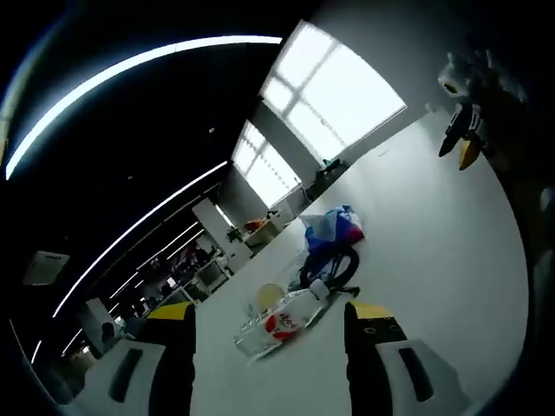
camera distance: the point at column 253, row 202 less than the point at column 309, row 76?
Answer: no
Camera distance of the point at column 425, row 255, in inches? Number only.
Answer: 7.8
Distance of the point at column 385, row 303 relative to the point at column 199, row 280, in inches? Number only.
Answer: 121.7
